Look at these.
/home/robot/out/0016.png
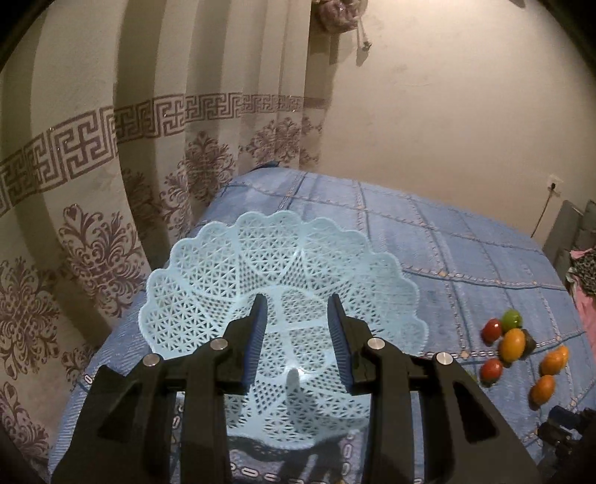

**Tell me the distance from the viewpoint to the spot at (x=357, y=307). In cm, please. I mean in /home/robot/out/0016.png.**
21.0

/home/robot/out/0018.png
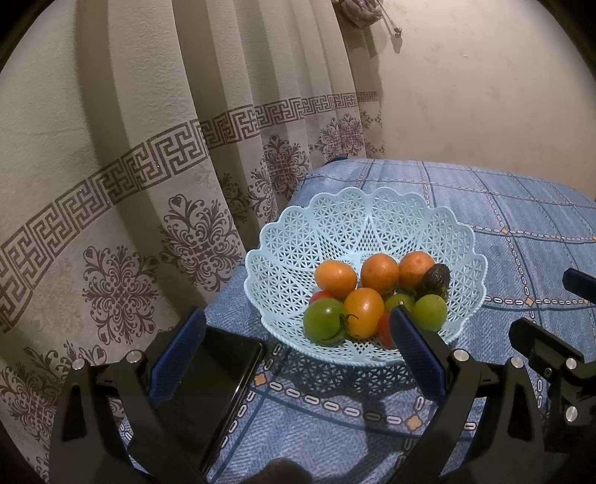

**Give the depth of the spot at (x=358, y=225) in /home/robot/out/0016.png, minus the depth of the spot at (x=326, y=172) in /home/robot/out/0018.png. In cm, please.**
-12.5

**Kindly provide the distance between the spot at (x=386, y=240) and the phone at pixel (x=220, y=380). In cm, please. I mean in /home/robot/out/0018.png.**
23.3

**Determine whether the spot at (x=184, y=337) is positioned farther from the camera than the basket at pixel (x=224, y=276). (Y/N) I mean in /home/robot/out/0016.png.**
N

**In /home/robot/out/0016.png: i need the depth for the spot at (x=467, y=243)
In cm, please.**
34.9

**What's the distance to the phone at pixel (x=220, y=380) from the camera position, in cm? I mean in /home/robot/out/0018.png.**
16.6

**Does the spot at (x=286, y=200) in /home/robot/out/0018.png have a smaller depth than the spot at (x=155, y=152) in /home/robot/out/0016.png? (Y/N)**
N

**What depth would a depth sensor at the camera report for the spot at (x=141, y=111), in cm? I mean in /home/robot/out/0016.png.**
18.9

